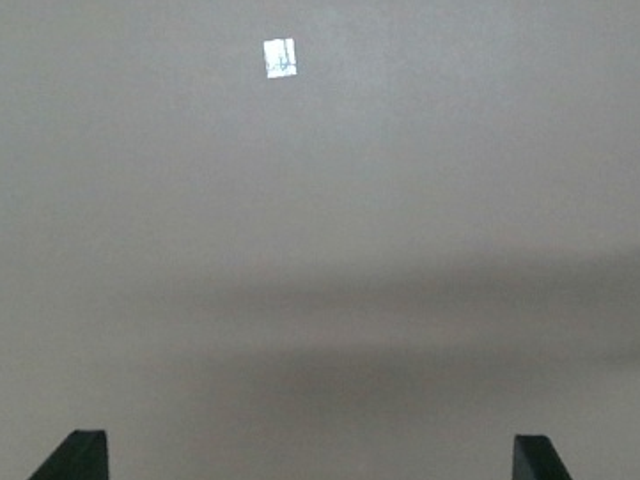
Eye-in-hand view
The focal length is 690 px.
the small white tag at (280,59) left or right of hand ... Left.
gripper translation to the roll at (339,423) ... Not found.
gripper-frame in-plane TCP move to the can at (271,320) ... No can visible.
